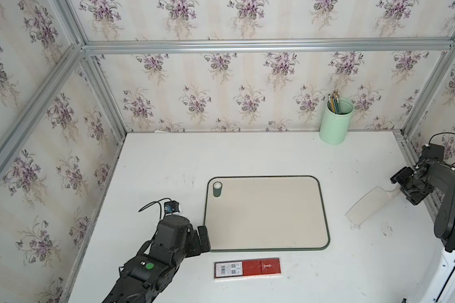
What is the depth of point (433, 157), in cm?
84.3
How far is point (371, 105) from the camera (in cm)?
119.0
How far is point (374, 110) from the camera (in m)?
1.203
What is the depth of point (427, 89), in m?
1.107
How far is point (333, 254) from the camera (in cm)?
90.6
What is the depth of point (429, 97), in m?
1.121
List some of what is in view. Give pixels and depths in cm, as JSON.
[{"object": "pencils in cup", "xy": [333, 103], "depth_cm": 111.0}, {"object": "green pencil cup", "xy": [334, 128], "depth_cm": 114.4}]
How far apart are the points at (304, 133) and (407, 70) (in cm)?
43.7
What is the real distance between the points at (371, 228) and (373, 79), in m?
0.542
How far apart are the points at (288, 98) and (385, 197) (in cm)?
50.6
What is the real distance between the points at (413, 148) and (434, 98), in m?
0.226
